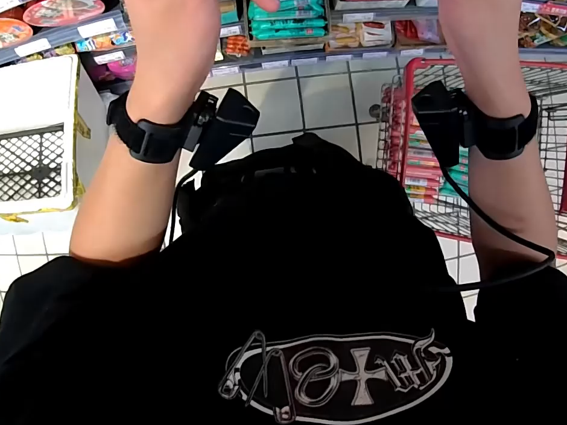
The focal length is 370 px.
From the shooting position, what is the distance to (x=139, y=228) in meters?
0.287

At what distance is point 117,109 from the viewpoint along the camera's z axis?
230mm

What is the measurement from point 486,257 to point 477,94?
7.13 inches

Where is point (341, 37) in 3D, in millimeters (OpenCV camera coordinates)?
(207, -598, 1179)

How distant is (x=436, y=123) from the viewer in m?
0.252

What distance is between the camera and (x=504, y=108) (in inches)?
8.43

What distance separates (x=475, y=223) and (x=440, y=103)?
0.150m

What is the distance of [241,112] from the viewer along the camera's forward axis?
0.252 metres

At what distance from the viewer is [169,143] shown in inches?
9.61

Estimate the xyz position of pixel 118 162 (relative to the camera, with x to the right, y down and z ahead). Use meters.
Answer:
(-0.122, -0.034, 0.255)

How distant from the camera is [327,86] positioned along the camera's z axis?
1408 mm

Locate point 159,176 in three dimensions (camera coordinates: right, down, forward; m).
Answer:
(-0.094, -0.026, 0.272)

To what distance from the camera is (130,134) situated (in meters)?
0.229

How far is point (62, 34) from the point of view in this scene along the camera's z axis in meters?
0.717
